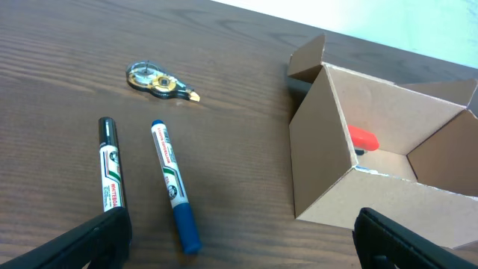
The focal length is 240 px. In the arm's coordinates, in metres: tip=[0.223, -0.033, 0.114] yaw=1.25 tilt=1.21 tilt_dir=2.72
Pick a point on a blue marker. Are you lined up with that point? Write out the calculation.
Blue marker: at (175, 186)
Spot straight below the gripper: below the picture
Offset right in the picture ≈ -0.030 m
Offset up in the picture ≈ 0.072 m
Picture right, in the arm's axes = (cos(yaw), sin(yaw)) = (cos(1.25), sin(1.25)) = (0.315, 0.949)
Picture up, in the arm's axes = (-sin(yaw), cos(yaw)) = (-0.949, 0.315)
Move = offset right × picture right + offset up × picture up = -0.030 × (0.315, 0.949) + 0.072 × (-0.949, 0.315) = (-0.078, -0.006) m
Goal = tip + move = (0.223, -0.033) + (-0.078, -0.006) = (0.145, -0.039) m
Distance to move = √((-0.078)² + (-0.006)²) = 0.078 m
Lined up (within 0.02 m)? 0.078 ≥ 0.02, so no
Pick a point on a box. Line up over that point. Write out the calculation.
Box: at (422, 135)
Spot straight below the gripper: below the picture
Offset right in the picture ≈ 0.279 m
Offset up in the picture ≈ 0.185 m
Picture right, in the arm's axes = (cos(yaw), sin(yaw)) = (cos(1.25), sin(1.25)) = (0.315, 0.949)
Picture up, in the arm's axes = (-sin(yaw), cos(yaw)) = (-0.949, 0.315)
Move = offset right × picture right + offset up × picture up = 0.279 × (0.315, 0.949) + 0.185 × (-0.949, 0.315) = (-0.088, 0.323) m
Goal = tip + move = (0.223, -0.033) + (-0.088, 0.323) = (0.135, 0.290) m
Distance to move = √((-0.088)² + 0.323²) = 0.335 m
Lined up before moving (within 0.02 m)? 0.335 ≥ 0.02, so no
